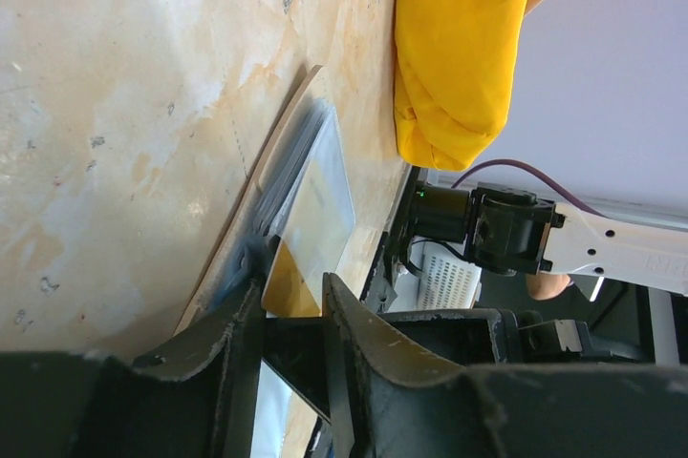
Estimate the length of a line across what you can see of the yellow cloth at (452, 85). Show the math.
Real span ≈ 7.8 cm
Edges: (395, 85), (511, 85)
Span in the image = 511 - 395 = 116 px
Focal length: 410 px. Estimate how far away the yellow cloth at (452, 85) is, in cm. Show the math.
Depth = focal length × real span / span in the image = 410 × 7.8 / 116 = 27.6 cm
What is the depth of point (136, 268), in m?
0.10
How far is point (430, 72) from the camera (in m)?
0.28
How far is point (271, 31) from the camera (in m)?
0.13
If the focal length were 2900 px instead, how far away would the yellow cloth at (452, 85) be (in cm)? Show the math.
Depth = focal length × real span / span in the image = 2900 × 7.8 / 116 = 195.0 cm
